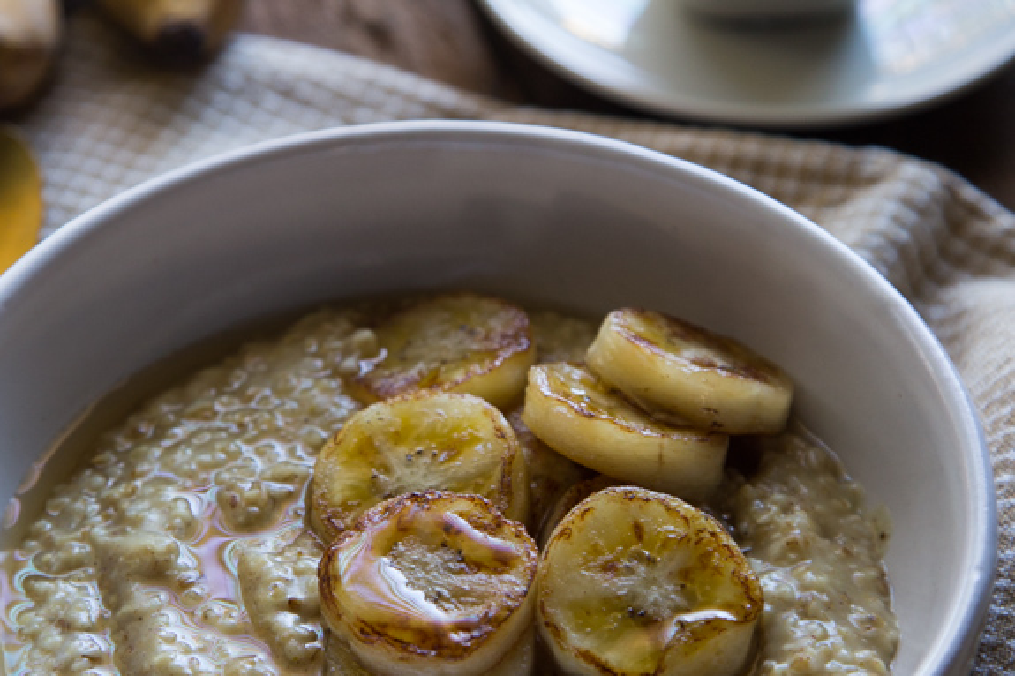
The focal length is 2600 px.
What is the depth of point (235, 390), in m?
0.438
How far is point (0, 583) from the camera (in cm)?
40.8
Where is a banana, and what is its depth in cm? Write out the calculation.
Position in the image: (646, 597)
Endpoints: (549, 542), (749, 655)
Size in pixels = sqrt((749 - 549)**2 + (655 - 542)**2) = 230 px
Physical size ~ 3.4 cm
Depth = focal length * physical size / size in pixels = 2600 * 3.4 / 230 = 38.4 cm
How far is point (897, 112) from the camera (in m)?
0.511
